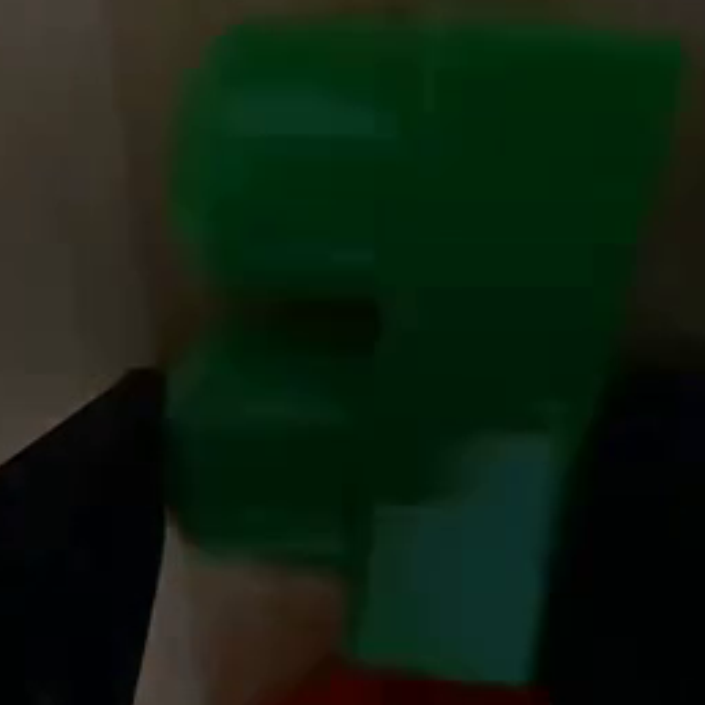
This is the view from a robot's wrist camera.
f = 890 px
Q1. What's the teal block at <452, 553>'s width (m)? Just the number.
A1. 0.018

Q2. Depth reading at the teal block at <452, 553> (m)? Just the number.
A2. 0.086

